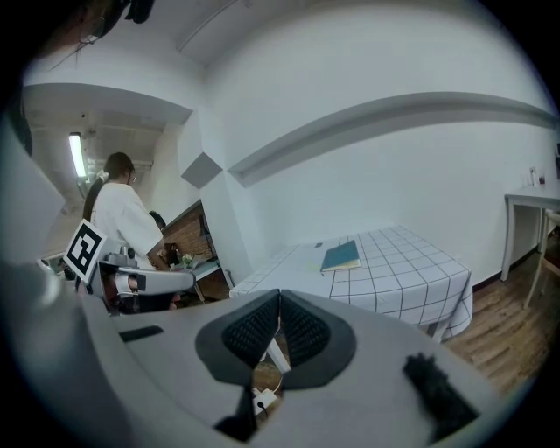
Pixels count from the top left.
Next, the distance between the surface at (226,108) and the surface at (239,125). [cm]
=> 29.5
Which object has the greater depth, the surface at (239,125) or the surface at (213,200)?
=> surface at (213,200)
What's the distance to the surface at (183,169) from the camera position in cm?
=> 95.2
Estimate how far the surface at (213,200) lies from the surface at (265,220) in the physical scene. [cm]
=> 47.7
